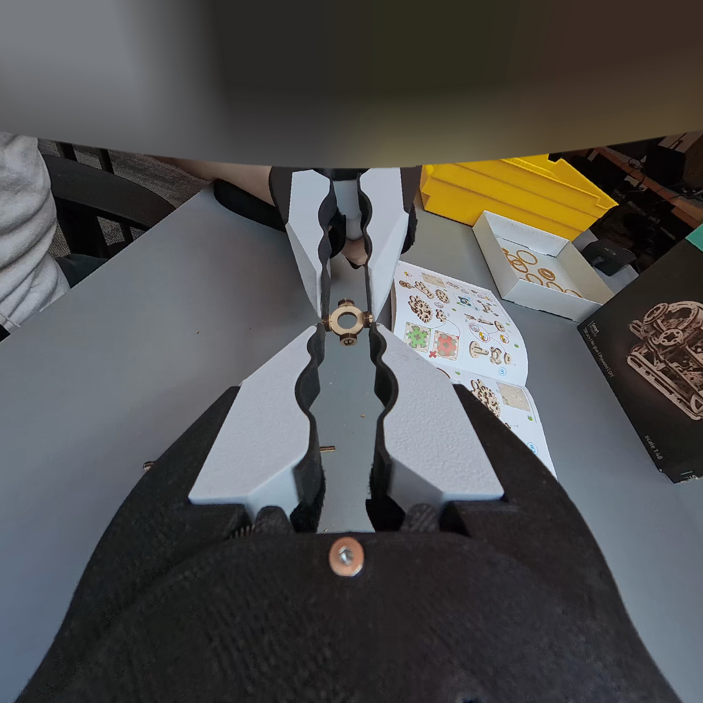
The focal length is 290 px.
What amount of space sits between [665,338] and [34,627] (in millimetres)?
478

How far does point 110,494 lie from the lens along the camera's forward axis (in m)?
0.147

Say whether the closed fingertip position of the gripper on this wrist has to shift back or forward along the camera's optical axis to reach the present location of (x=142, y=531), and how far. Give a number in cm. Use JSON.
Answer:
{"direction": "back", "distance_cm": 9.6}

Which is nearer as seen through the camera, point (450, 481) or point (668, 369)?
point (450, 481)

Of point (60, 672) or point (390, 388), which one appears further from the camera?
point (390, 388)

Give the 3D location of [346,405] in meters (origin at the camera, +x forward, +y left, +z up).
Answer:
(0.219, 0.003, -0.040)

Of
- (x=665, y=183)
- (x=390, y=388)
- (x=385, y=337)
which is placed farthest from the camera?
(x=665, y=183)

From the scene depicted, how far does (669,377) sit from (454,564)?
0.361 meters

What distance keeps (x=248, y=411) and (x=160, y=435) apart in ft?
0.398

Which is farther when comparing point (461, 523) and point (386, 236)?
point (386, 236)

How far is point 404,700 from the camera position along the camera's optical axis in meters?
0.037

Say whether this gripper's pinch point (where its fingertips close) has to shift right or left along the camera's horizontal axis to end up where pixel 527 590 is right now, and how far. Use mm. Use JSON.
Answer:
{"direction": "right", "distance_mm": 29}

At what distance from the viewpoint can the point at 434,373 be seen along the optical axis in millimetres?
100

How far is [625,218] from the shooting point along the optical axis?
2.198 m

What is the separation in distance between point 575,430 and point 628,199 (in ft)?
8.921

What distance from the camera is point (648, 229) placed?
1895 millimetres

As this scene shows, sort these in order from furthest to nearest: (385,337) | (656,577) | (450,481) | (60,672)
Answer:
(656,577)
(385,337)
(450,481)
(60,672)

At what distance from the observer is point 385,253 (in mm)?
159

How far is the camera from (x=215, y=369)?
0.675ft

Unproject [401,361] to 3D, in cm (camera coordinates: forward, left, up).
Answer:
(10.5, -1.8, -0.4)

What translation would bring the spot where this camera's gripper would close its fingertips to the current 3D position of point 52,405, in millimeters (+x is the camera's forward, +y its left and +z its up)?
(11, 165, -43)

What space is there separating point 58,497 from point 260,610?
16.2cm

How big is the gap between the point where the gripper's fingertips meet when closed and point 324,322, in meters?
0.013

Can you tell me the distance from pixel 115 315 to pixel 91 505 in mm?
127

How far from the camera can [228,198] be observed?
12.77 inches

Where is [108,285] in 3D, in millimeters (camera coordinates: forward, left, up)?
(223, 184, 50)

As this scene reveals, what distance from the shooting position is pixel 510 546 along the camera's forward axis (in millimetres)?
55
